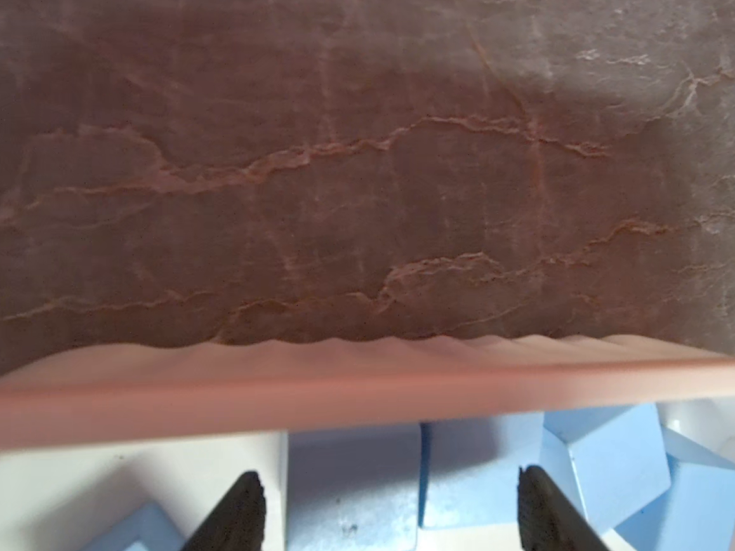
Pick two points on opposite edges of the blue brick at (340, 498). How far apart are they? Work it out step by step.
Real size ≈ 2.9 cm
Opposite edges: (287, 498), (417, 498)
Size in pixels = 417 - 287 = 130 px
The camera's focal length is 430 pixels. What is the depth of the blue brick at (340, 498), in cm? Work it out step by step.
Depth = focal length · real size / size in pixels = 430 · 2.9 / 130 = 9.6 cm
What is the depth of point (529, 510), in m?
0.089
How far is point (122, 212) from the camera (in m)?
0.106
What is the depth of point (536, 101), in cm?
13.8
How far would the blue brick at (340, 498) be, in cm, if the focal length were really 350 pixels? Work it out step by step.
Depth = focal length · real size / size in pixels = 350 · 2.9 / 130 = 7.8 cm
